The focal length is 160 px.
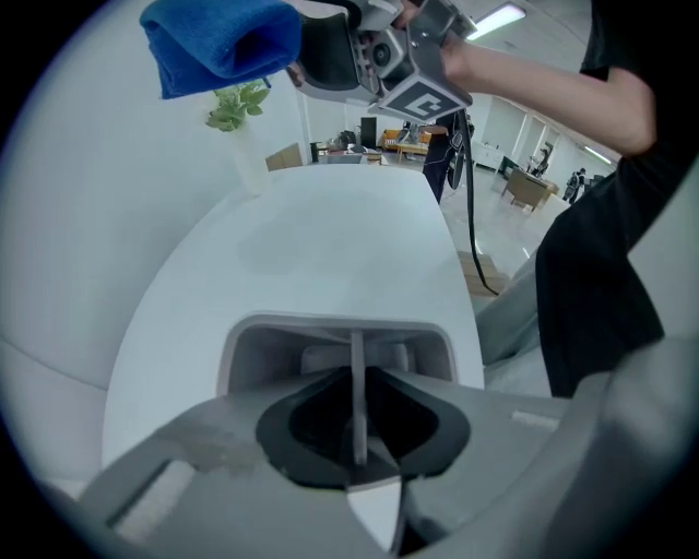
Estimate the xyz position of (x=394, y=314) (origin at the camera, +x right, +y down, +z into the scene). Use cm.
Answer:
(4.2, 3.3, 17.1)

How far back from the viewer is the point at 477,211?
1.95 metres

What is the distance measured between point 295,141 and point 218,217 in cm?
121.1

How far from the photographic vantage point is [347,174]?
0.43 meters

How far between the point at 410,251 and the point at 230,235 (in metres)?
0.33

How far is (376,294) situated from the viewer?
0.614 ft

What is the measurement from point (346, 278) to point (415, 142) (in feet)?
13.94

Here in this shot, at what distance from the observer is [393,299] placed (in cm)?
18.2

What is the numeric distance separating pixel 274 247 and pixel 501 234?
8.287ft

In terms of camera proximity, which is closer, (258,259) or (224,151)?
(258,259)

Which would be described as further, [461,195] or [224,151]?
[461,195]

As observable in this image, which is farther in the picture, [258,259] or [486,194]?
[486,194]

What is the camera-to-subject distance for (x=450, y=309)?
0.17 meters

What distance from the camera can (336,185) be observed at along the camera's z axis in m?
0.38

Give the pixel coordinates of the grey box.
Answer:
(340, 324)

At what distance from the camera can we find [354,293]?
189 millimetres

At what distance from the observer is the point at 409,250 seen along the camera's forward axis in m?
0.23

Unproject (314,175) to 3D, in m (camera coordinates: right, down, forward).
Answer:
(-0.125, -0.332, 0.442)
